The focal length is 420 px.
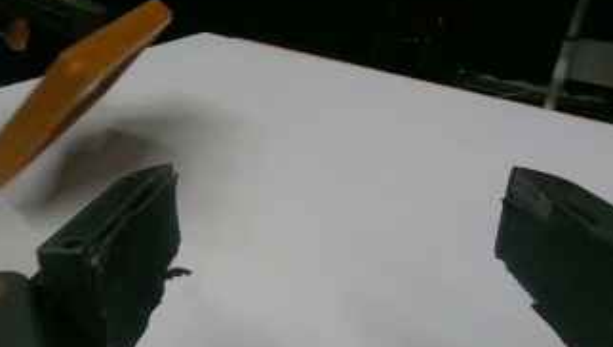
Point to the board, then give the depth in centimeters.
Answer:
[71,84], 22.8 centimeters

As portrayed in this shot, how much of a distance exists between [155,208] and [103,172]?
294 mm

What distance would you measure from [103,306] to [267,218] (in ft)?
0.74

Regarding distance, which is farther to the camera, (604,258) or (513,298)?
(513,298)

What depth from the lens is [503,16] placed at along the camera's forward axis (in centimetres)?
170.4

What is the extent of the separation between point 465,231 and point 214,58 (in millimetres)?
449

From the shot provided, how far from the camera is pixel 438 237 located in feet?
0.88

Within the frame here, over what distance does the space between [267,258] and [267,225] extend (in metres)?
0.03

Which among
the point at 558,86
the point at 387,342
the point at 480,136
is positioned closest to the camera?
the point at 387,342

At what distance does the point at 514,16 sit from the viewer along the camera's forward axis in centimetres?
168.8

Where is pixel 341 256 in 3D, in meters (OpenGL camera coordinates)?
(0.022, -0.051, -0.256)

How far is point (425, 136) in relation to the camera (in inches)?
15.18

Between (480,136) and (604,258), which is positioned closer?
(604,258)

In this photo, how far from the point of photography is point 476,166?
0.34 metres

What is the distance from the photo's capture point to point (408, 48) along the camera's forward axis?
79.72 inches

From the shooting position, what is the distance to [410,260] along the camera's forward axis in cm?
25.3

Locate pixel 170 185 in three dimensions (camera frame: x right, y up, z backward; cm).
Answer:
(-3.0, -0.3, -9.0)

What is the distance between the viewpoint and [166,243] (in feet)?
0.29
